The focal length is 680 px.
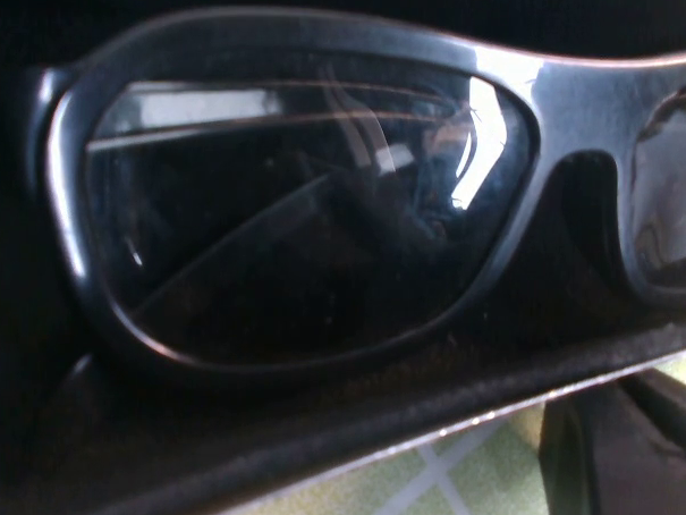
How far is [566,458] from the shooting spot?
98mm

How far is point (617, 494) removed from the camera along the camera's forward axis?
0.07 metres

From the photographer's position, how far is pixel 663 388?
0.10 metres

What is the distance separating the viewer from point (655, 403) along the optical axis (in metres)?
0.10

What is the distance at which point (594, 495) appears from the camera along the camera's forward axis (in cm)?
7.4

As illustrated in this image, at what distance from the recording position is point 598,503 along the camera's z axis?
0.236 feet

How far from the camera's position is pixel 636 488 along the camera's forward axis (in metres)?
0.07

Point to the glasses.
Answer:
(322, 205)

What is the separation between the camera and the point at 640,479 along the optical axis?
0.08 m
